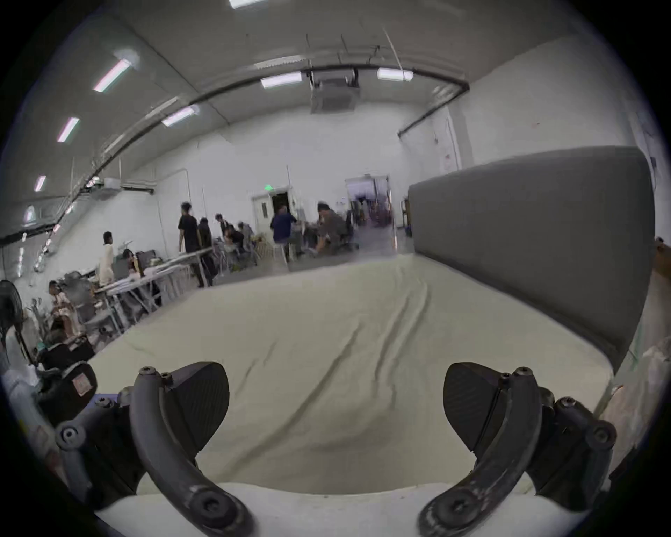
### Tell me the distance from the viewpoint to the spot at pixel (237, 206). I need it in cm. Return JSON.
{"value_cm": 653.5}

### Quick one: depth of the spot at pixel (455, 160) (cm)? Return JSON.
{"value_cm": 583.8}

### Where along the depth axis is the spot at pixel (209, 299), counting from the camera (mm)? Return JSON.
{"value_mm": 1134}

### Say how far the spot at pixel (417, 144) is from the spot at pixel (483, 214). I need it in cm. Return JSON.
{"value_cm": 796.0}

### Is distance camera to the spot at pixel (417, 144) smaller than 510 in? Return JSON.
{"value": true}

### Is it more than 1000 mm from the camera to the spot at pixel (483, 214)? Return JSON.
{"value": false}

